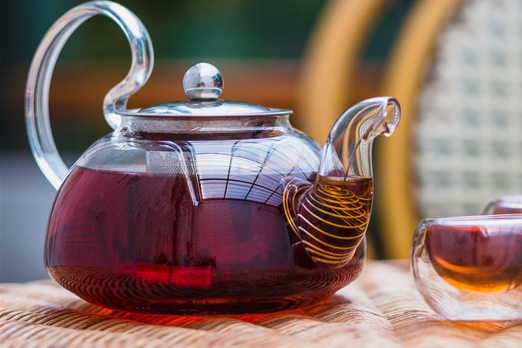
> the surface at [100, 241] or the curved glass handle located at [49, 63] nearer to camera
The surface at [100, 241] is closest.
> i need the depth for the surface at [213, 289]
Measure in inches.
The camera is 20.5 in from the surface at [213, 289].
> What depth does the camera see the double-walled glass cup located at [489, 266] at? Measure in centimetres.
Roughly 51.8 cm from the viewpoint.
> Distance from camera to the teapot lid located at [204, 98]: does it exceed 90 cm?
nope
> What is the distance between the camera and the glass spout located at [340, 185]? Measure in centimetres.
53.3 cm.
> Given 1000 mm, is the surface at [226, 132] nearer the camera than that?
yep
